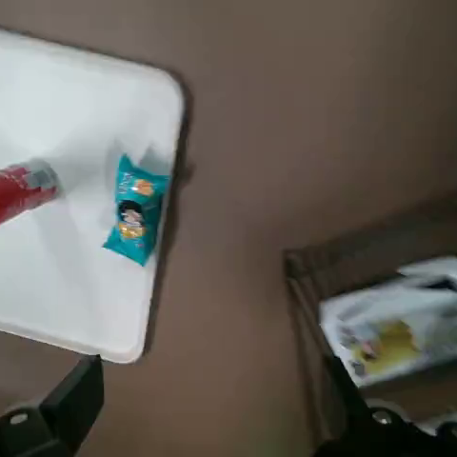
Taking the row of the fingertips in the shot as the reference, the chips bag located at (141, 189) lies above it.
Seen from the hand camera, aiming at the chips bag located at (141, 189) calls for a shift up.
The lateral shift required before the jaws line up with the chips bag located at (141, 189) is 82 millimeters left.
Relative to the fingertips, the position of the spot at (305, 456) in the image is lower.
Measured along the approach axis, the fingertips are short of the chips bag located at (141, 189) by 211 millimeters.
